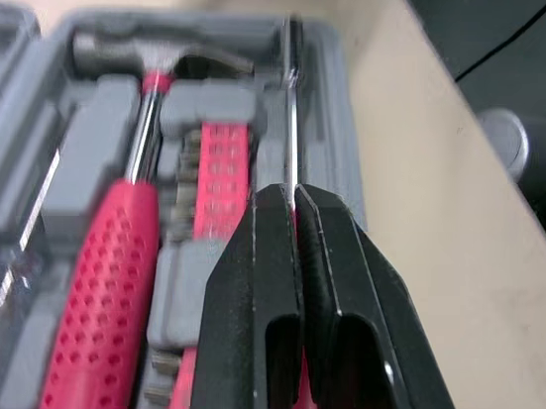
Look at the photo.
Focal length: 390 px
In terms of depth, which comes first from the camera: the pink-handled screwdriver at pixel (x=288, y=96) or pixel (x=229, y=284)?
Answer: pixel (x=229, y=284)
Would you say the pink-handled hammer at pixel (x=101, y=306) lies more than 7 centimeters from where the camera is? (yes/no)
Answer: yes
Need depth of pixel (x=520, y=163) from the camera. Use centimetres. Just the number.
Answer: 27.2
Which of pixel (x=44, y=102) or pixel (x=307, y=191) is the shorter distance from the camera?
Answer: pixel (x=307, y=191)
